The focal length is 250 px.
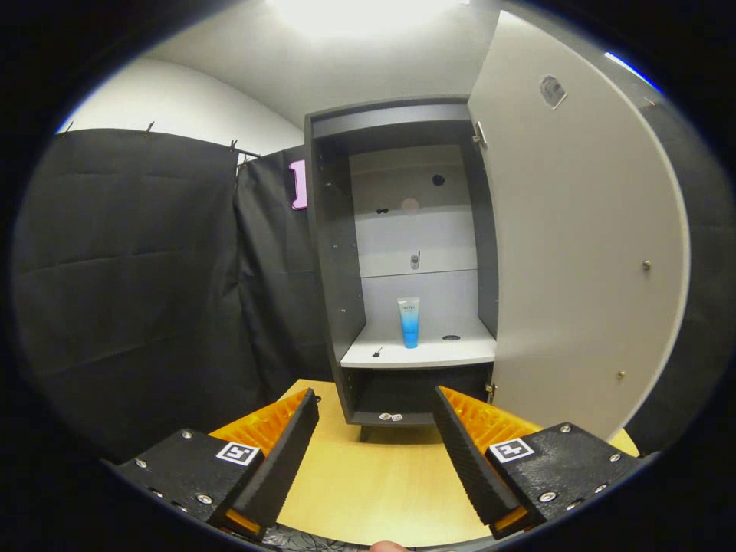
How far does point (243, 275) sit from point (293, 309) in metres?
0.300

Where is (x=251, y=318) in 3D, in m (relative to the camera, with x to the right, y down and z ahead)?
(-0.516, 0.210, 1.017)

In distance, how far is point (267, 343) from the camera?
101.7 centimetres

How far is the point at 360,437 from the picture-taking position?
1.873 feet

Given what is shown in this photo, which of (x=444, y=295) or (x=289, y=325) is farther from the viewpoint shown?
(x=289, y=325)

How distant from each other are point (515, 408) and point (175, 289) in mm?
1112

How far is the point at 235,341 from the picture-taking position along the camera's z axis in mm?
966

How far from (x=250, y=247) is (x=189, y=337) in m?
0.530

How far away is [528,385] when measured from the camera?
0.283 meters

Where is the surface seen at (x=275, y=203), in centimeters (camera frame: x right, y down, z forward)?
(-44.9, -40.5, 111.8)

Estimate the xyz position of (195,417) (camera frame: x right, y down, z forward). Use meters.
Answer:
(-0.693, 0.624, 0.656)

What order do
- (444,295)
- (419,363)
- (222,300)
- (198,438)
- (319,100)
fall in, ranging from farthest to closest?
(319,100), (222,300), (444,295), (419,363), (198,438)

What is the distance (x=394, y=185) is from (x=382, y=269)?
0.966ft

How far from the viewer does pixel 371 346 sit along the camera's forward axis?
567 mm

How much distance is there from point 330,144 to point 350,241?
0.309m

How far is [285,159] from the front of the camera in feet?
3.803

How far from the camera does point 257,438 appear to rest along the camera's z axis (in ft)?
0.267

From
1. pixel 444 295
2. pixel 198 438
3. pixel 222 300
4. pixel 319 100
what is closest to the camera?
pixel 198 438

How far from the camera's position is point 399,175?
0.702 meters

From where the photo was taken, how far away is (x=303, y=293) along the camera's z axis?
3.399 ft

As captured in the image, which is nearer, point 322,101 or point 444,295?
point 444,295

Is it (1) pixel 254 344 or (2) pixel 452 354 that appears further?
(1) pixel 254 344

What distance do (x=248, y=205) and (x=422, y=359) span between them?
1.118 meters
